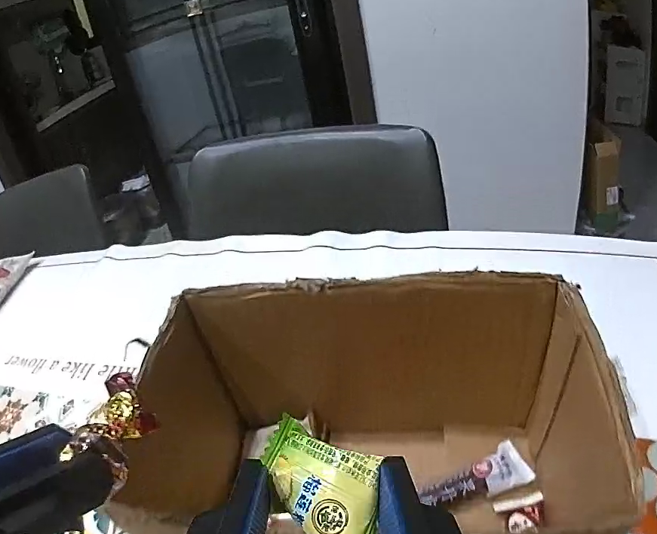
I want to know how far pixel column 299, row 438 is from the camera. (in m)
Pixel column 299, row 438 sits about 0.120 meters away.

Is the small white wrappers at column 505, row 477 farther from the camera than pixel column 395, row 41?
no

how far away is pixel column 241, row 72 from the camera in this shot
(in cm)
139.4 centimeters from the camera.

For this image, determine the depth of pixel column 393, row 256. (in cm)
About 55.3 centimeters from the camera.

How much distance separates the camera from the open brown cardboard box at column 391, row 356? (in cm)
It's about 29.0 centimeters away.

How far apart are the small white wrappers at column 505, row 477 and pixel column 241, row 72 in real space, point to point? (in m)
It comes to 1.419 meters.

